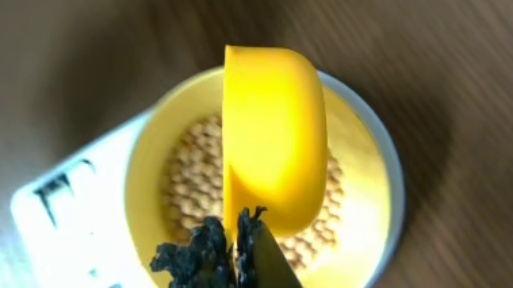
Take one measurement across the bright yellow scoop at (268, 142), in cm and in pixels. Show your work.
True size ≈ 2.9 cm
Opposite edges: (222, 142), (326, 142)
Size in pixels = 326 - 222 = 104 px
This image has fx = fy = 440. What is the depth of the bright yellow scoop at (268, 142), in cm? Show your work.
Depth = focal length · true size / size in pixels = 440 · 2.9 / 104 = 12.3 cm
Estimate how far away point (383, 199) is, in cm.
19.0
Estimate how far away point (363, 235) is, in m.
0.20
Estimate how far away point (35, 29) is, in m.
0.32
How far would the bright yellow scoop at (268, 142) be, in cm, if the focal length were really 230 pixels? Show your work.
Depth = focal length · true size / size in pixels = 230 · 2.9 / 104 = 6.4 cm
